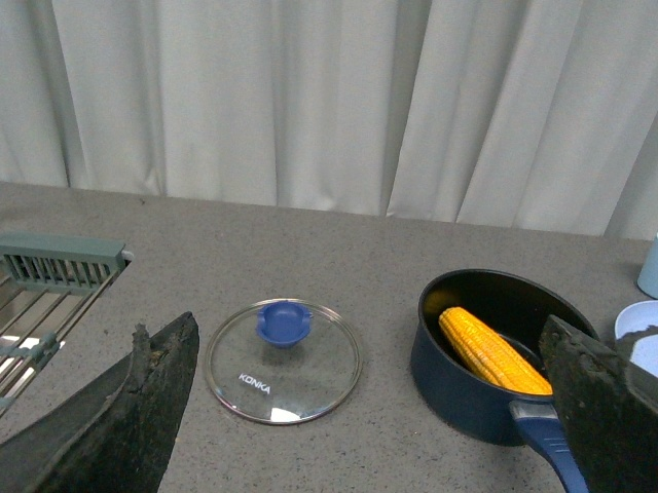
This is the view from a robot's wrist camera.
20 cm forward along the gripper axis — would that still leave it short of the lid? Reply YES or NO. YES
The gripper should point straight at the lid. How far must it move in each in-plane direction? 5.9 cm to the left and 25.7 cm down
